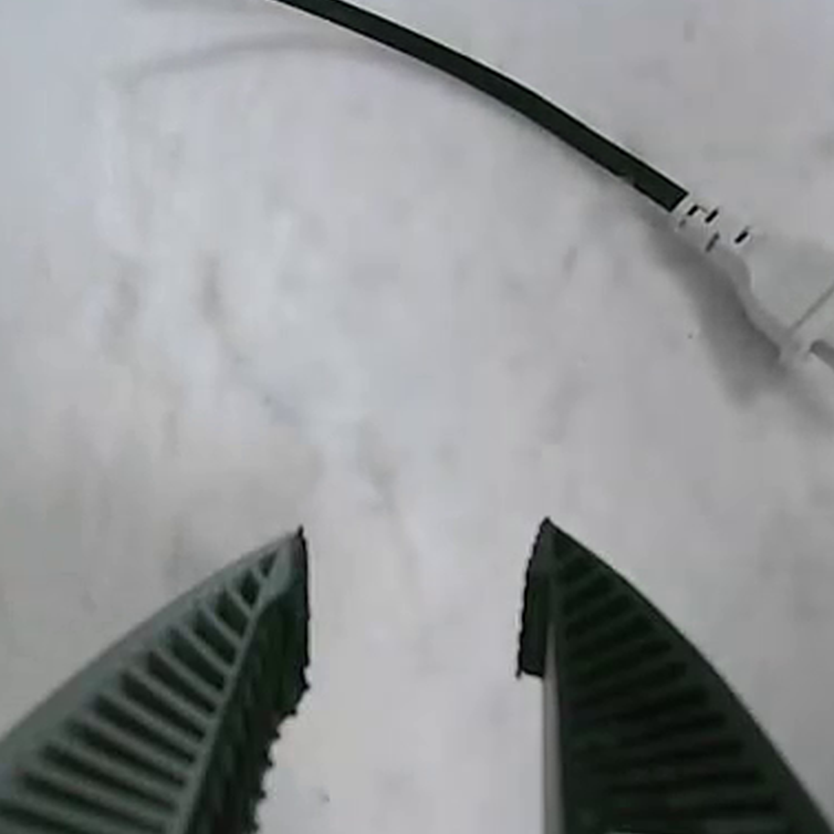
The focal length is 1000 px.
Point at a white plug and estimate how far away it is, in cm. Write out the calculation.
Pixel: (799, 290)
Endpoints: (776, 345), (816, 244)
Size in the image = sqrt((816 - 776)^2 + (345 - 244)^2) = 109 px
Actual size ≈ 2.0 cm
Depth = focal length * actual size / size in the image = 1000 * 2.0 / 109 = 18.3 cm
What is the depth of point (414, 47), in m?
0.221
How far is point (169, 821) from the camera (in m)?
0.082
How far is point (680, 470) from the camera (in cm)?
18.8
